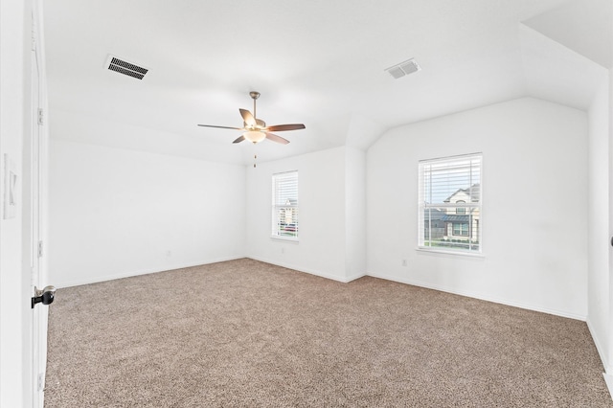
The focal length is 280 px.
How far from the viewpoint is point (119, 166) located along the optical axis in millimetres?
5059

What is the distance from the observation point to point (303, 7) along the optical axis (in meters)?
2.06

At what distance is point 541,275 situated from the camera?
3.46m

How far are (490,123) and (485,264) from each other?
1.95 m

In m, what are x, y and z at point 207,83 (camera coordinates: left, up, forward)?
(1.14, 1.38, 3.23)

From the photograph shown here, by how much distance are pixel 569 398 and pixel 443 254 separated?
2388 millimetres

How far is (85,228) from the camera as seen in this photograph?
15.5 ft

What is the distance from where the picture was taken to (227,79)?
313cm

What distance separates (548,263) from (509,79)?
2.25 metres

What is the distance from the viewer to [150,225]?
17.9 feet

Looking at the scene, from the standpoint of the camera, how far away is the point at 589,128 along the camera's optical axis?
3109 mm

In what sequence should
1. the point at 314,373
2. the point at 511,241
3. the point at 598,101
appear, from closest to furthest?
the point at 314,373
the point at 598,101
the point at 511,241

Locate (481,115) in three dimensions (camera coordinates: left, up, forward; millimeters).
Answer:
(-2442, 1238, 3922)

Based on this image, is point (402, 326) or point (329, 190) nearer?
point (402, 326)

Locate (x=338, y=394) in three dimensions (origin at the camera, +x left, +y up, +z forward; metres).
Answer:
(-0.23, -1.34, 1.97)

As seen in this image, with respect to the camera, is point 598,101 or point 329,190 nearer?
point 598,101

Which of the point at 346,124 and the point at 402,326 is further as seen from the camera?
the point at 346,124

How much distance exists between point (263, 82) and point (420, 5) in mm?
1754

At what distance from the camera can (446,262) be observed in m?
4.23

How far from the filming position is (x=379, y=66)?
9.37 ft

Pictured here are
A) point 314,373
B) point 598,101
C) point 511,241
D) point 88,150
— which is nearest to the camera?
point 314,373

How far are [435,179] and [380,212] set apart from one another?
106 cm

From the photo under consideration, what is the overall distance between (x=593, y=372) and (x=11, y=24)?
383 centimetres
